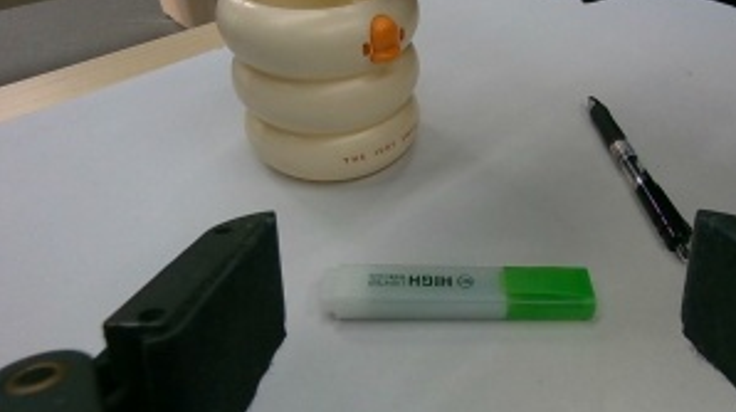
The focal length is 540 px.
### Which is physically bigger? the green cap or the green-capped highlighter
[A] the green cap
[B] the green-capped highlighter
B

### Find the distance between the green cap at <549, 292> and the green-capped highlighter at <379, 292>.
[A] 11 in
[B] 6 in
[C] 3 in
[D] 2 in
C

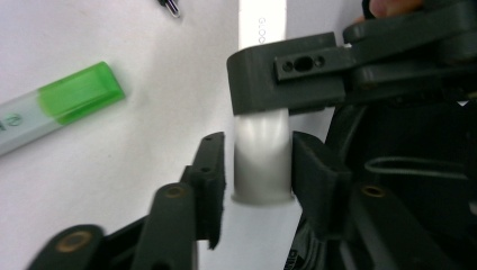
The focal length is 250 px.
### Find the distance between the green cap at <72, 98> and the white tube at <262, 165>.
[A] 5 in
[B] 9 in
[C] 18 in
A

